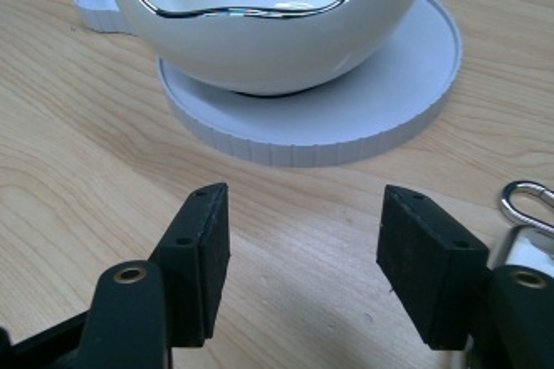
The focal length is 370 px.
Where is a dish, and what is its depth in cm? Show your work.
Position in the image: (390, 109)
Edge pixels: (186, 126), (461, 64)
Span in the image = sqrt((461 - 186)**2 + (126 - 64)**2) = 282 px
True span ~ 14.2 cm
Distance from the camera = focal length * true span / span in the image = 370 * 14.2 / 282 = 18.6 cm
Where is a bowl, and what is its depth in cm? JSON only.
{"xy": [264, 42], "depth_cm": 12.6}
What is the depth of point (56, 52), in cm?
23.8
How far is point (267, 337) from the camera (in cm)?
13.2
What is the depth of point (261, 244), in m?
0.153
